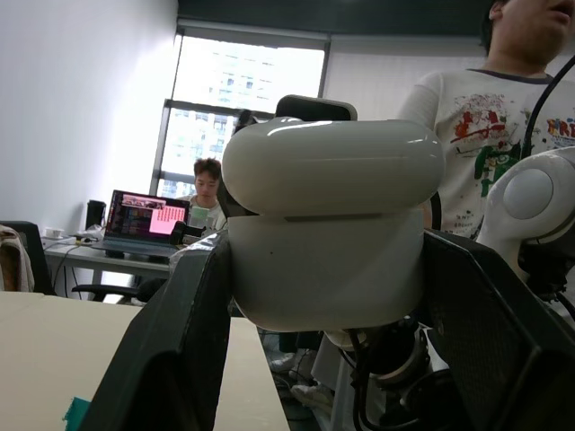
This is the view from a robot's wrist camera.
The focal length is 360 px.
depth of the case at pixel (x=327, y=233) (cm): 8.9
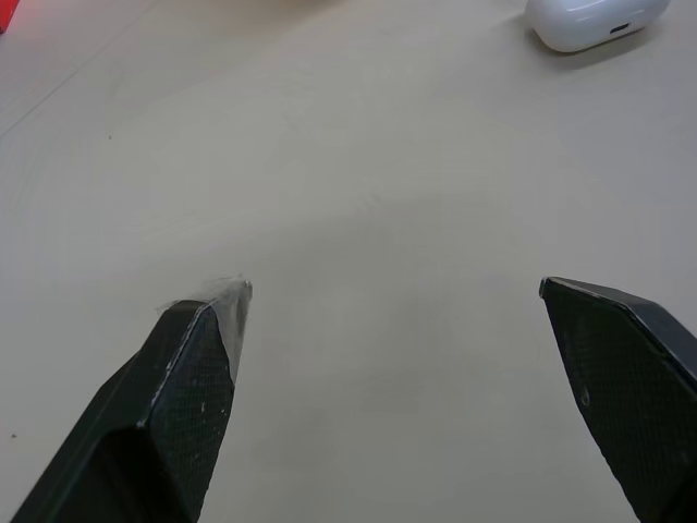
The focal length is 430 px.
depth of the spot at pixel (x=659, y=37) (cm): 18.4
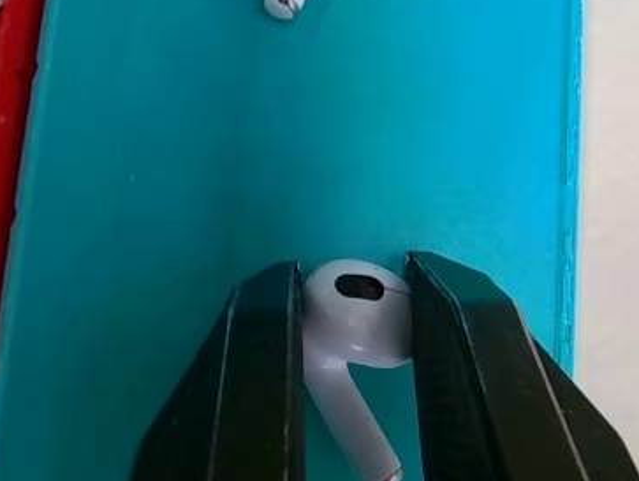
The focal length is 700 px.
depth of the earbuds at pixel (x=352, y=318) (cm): 9.0
